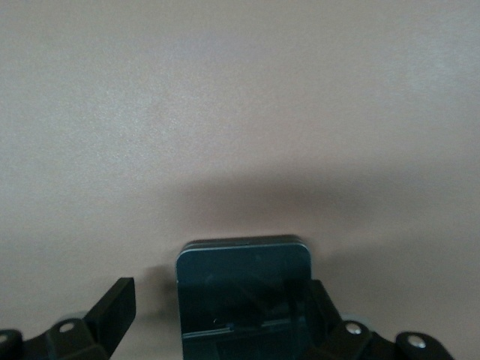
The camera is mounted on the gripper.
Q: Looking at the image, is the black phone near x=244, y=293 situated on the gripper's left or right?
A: right
